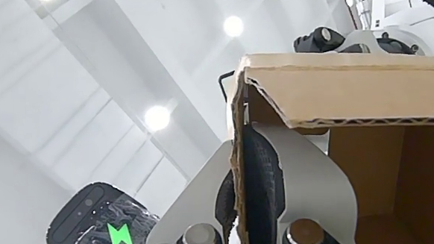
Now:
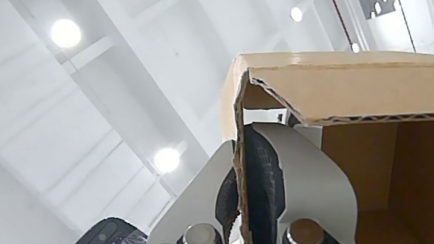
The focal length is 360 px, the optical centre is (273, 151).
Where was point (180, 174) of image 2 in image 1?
[171, 132]
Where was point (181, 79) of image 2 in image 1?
[169, 34]
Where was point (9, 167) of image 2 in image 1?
out of view
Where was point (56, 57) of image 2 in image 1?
[36, 11]
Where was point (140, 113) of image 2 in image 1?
[128, 70]
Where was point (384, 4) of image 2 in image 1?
out of view
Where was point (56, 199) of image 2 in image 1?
[47, 159]
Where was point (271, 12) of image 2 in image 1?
out of view
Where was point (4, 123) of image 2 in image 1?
out of view
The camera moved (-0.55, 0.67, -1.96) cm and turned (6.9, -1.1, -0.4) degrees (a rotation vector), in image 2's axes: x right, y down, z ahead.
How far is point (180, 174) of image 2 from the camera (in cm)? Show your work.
Same point in image 1: (171, 132)
Lens distortion: small
Corrected for the turn = (171, 132) rotated by (-6.9, 1.1, 0.4) degrees = (178, 175)
Disparity in x = 178 − 180 = -2 px, too small to triangulate
Estimated depth ≈ 447.4 cm
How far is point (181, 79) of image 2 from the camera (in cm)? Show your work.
Same point in image 1: (169, 34)
Lens distortion: small
Corrected for the turn = (169, 34) rotated by (-6.9, 1.1, 0.4) degrees = (180, 80)
Disparity in x = 180 − 181 = -1 px, too small to triangulate
Estimated depth ≈ 464.1 cm
